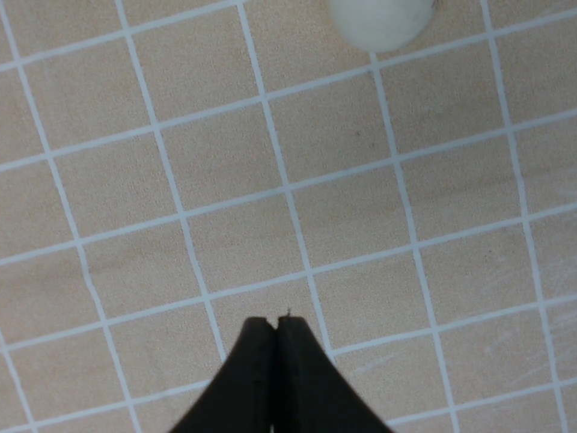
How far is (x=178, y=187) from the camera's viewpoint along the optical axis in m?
0.231

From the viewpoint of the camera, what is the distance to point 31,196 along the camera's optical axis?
0.754 ft

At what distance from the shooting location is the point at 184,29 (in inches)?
8.70

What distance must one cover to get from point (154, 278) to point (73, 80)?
9.0cm

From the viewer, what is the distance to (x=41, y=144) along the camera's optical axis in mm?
226

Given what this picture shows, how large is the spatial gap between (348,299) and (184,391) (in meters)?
0.087

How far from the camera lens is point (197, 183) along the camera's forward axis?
0.758 ft

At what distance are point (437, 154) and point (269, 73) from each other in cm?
7.8

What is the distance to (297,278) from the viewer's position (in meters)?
0.239

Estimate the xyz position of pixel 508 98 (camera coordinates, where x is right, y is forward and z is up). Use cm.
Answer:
(9.1, 23.0, 4.8)

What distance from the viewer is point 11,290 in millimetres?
236

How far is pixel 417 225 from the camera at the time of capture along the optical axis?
0.779ft

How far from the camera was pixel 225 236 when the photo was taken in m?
0.235

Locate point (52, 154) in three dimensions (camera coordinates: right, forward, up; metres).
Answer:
(-0.100, 0.227, 0.026)

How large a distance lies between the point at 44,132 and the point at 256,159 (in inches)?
3.55

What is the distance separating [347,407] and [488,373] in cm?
19.3

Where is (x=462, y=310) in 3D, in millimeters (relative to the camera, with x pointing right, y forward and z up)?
(77, 244, -41)

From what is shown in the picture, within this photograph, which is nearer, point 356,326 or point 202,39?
point 202,39

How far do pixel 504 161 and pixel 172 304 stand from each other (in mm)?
155

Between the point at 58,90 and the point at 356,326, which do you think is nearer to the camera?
the point at 58,90
